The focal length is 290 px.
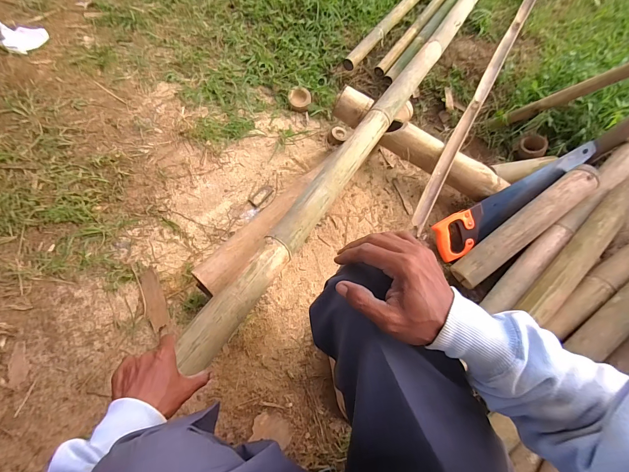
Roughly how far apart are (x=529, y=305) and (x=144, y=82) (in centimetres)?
117.9

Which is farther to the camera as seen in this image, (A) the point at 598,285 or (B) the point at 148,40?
(B) the point at 148,40

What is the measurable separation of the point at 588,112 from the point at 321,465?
120.4 centimetres

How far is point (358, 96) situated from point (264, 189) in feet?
1.147

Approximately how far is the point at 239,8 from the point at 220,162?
0.649 meters

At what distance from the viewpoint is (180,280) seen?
70.4 centimetres

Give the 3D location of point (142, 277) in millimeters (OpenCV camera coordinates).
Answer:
(-399, 96, 684)

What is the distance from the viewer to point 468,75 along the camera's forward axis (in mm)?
1051

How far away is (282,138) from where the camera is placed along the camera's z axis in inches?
34.38

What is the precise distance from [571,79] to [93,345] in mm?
1524

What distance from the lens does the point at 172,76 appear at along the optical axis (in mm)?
911

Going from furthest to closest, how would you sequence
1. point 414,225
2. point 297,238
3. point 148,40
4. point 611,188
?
point 148,40, point 611,188, point 414,225, point 297,238

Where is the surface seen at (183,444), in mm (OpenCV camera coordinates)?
(-113, 180, 255)

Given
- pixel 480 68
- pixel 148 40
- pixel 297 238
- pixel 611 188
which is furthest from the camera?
pixel 480 68

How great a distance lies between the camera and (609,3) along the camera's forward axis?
1.170m

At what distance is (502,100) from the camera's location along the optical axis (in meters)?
1.020

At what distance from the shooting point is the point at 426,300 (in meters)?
0.272

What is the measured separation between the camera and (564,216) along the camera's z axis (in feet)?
2.478

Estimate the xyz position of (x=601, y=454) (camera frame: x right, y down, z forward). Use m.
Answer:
(0.207, 0.158, 0.213)

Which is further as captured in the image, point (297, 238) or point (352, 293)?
point (297, 238)

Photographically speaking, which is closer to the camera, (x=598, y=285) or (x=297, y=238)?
(x=297, y=238)

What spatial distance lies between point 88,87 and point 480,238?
45.67 inches

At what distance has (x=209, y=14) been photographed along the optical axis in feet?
3.363
